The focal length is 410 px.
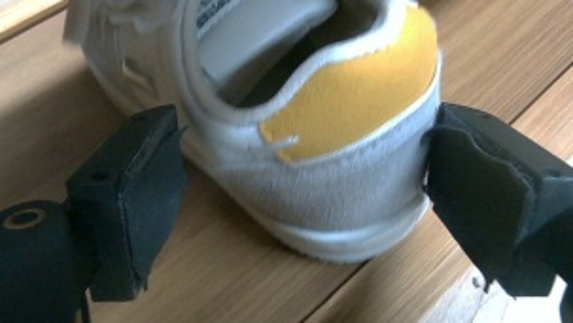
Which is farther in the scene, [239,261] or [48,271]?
[239,261]

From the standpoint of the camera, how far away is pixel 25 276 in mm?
57

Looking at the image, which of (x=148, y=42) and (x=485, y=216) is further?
(x=148, y=42)

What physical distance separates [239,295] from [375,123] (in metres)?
0.075

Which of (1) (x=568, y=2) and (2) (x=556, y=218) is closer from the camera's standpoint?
(2) (x=556, y=218)

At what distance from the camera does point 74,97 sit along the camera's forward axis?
0.614ft

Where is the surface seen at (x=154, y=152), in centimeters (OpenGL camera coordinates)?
(-2.7, 0.2, -8.4)

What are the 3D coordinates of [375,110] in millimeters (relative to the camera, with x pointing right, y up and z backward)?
(19, 11, -88)

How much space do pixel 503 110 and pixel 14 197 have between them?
0.640 ft

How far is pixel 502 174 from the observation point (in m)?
0.077

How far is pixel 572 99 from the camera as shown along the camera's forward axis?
0.483 ft

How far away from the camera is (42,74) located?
0.199 meters

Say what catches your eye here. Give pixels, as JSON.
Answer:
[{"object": "grey shoe", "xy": [295, 87]}]

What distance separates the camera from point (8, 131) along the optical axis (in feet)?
0.603

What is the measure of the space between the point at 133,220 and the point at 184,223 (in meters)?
0.072

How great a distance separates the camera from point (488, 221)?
0.273ft

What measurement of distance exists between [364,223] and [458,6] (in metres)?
0.120

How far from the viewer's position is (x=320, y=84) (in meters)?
0.086
